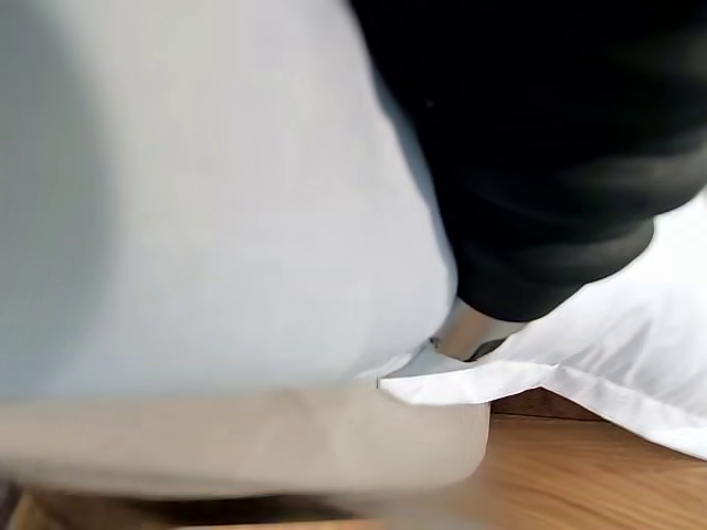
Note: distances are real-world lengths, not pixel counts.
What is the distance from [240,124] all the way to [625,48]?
82 millimetres

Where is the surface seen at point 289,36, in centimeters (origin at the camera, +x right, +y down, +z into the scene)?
(-1.5, -5.4, 7.5)

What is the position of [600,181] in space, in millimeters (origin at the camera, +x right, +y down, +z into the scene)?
(58, -25, 84)

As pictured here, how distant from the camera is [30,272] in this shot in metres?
0.075

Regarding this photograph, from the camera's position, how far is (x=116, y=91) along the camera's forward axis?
6.6 centimetres

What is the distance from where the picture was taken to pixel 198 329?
9.6 cm

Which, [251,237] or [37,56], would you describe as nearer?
[37,56]

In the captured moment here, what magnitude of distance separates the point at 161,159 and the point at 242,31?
0.031 metres

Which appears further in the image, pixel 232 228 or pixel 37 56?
pixel 232 228

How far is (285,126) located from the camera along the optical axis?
0.084 meters

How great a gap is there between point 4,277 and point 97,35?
0.053 meters

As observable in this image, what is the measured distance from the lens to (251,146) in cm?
8.2

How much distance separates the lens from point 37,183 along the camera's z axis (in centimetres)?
6.7

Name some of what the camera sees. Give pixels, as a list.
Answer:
- duvet (220, 199)

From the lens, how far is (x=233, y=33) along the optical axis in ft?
0.229

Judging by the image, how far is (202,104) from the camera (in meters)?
0.074

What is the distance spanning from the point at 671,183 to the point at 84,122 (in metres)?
0.143
